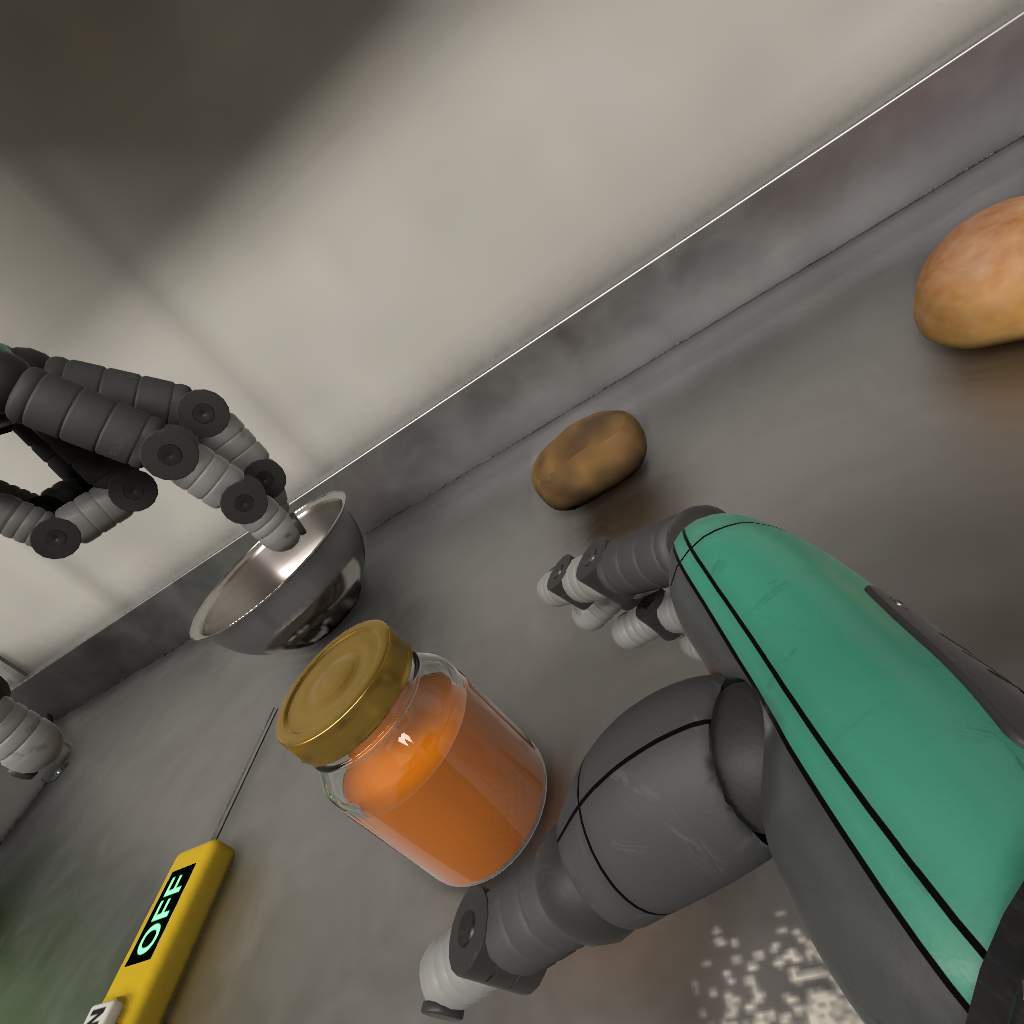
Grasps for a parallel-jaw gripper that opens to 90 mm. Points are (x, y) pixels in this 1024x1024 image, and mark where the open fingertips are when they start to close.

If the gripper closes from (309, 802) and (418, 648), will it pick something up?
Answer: Yes

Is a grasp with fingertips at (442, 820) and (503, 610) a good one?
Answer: No

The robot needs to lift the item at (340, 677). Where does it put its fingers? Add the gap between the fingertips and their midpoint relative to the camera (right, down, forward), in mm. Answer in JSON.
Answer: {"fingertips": [[307, 821], [454, 637]], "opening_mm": 90, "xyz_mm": [-52, 87, 247]}

